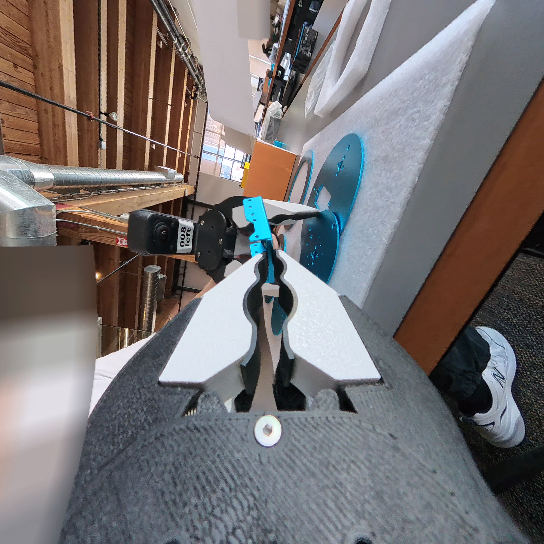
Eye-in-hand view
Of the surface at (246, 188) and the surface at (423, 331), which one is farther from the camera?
the surface at (246, 188)

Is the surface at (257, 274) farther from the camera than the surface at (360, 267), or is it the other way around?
the surface at (360, 267)

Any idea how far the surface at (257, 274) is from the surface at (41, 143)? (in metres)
4.409 meters

